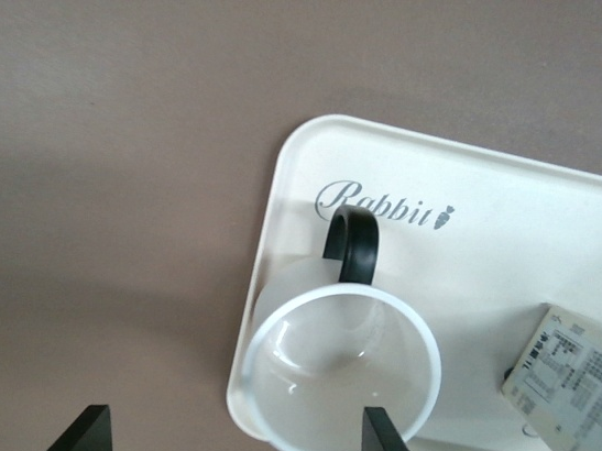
Could the gripper sweep through the whole left half of the photo and hit the milk? Answer: no
For an observer opposite the camera and looking at it, does the cup appear to the left of the milk? Answer: no
If the tray at (480, 241) were knocked straight sideways toward the farther of the photo's left and right edges, which edge would it head for, right or left? Answer: left
